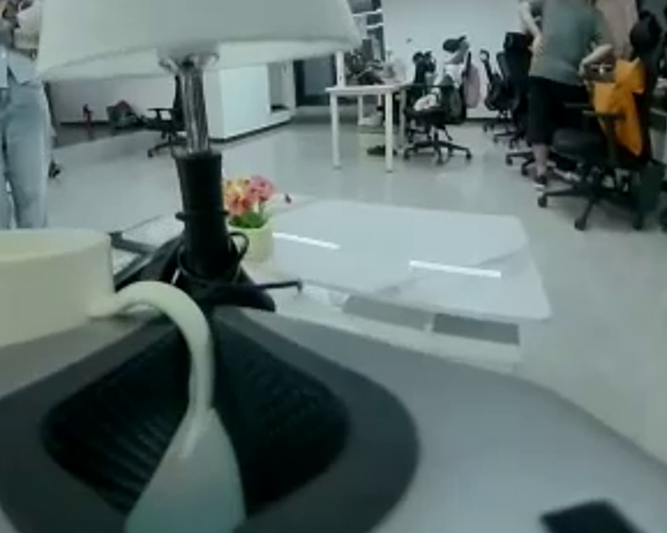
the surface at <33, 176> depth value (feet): 3.0
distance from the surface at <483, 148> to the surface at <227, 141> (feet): 11.7
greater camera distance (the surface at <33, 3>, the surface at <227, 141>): surface at <227, 141>
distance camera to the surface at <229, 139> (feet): 16.5
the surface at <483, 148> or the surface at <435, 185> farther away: surface at <483, 148>
